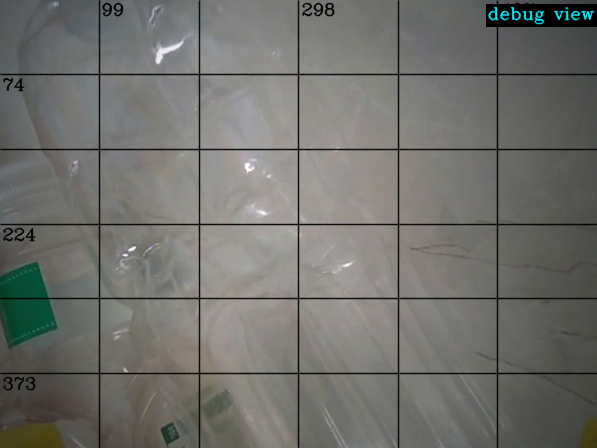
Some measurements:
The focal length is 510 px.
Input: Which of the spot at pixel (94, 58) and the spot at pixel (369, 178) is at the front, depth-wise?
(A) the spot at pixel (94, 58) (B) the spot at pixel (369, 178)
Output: (B) the spot at pixel (369, 178)
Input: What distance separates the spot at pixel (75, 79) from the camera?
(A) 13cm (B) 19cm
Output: (B) 19cm
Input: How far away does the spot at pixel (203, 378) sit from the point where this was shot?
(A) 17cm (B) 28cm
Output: (A) 17cm
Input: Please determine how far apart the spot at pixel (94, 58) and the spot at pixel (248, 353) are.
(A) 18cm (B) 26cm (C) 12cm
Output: (C) 12cm
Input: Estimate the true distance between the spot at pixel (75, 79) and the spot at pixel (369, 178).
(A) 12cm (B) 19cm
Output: (A) 12cm
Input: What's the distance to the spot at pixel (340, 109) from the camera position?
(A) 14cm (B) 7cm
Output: (A) 14cm
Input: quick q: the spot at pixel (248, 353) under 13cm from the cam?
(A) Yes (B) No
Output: (B) No
